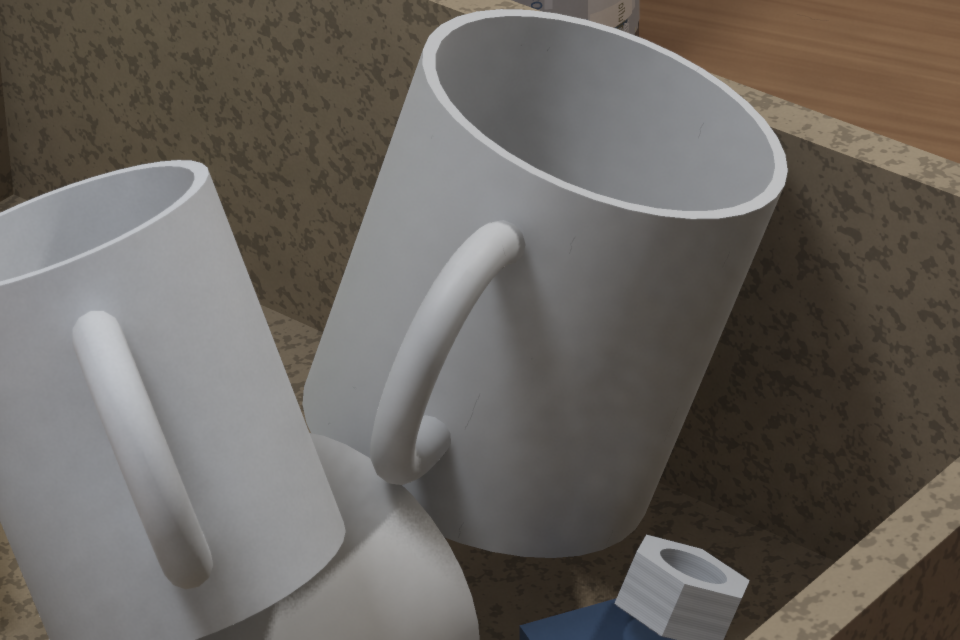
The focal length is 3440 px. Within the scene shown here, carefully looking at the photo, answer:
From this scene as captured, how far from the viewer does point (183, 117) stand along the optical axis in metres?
0.951

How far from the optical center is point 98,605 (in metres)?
0.697

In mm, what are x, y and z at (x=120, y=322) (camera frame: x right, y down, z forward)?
(-71, 0, 678)

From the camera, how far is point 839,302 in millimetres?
823

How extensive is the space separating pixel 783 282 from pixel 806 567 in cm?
7.7

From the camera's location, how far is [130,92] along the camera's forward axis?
3.154 ft

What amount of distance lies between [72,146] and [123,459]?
1.159 ft

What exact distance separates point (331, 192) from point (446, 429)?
6.49 inches

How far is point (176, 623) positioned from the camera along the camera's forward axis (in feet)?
2.280

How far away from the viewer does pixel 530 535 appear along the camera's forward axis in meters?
0.788

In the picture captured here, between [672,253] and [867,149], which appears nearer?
[672,253]

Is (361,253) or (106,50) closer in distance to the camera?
(361,253)

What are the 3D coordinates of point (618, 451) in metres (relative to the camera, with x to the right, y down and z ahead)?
(0.032, 0.030, 0.783)

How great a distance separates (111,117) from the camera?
97.2 centimetres

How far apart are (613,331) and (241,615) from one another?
11.5 centimetres

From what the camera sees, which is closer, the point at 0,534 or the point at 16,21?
the point at 0,534

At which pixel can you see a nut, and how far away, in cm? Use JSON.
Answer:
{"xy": [681, 591], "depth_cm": 76.4}

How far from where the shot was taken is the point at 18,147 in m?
1.006
